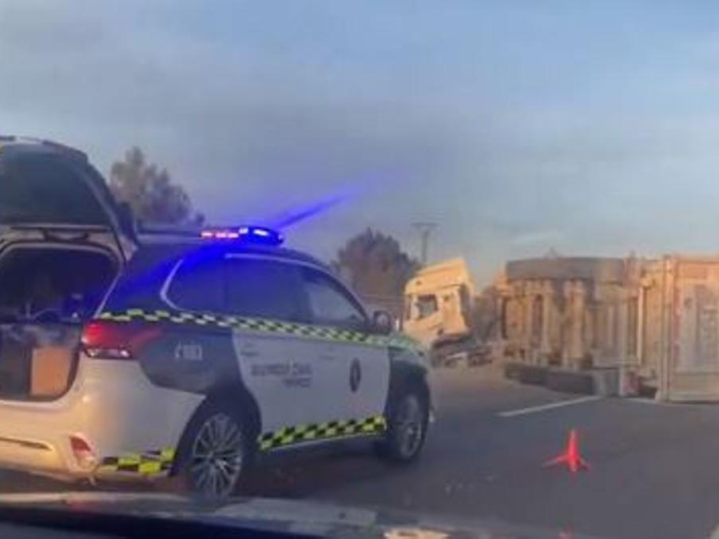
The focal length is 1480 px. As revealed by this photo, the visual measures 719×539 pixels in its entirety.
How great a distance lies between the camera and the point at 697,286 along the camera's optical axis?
21.2 metres

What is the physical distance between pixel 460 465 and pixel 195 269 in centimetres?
421

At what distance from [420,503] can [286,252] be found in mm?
1932

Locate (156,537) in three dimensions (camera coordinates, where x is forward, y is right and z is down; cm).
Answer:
(425, -59, 77)

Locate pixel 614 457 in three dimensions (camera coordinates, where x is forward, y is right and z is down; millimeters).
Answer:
(13626, 2356, 1733)

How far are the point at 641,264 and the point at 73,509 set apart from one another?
18.2 meters

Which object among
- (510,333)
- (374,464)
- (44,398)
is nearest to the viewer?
(44,398)

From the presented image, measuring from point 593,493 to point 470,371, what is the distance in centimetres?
1842

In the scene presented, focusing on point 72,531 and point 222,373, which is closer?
point 72,531

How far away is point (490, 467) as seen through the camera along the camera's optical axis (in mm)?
12294

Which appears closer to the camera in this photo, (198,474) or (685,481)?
(198,474)

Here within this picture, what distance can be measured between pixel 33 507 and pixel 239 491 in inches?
195

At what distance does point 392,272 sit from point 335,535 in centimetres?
6719

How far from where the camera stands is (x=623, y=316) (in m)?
22.2

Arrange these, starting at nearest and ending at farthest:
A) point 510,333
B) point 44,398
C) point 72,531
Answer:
1. point 72,531
2. point 44,398
3. point 510,333

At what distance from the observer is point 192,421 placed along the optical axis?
28.5ft

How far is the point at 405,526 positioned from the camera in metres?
4.59

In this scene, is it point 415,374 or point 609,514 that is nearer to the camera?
point 609,514

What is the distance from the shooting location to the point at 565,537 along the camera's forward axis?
4.67 meters

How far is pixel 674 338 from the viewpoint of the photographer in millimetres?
21456

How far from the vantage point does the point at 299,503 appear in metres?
5.22

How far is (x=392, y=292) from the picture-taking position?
6140 centimetres

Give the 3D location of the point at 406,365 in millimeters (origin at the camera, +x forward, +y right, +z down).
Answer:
(11718, 371, 761)
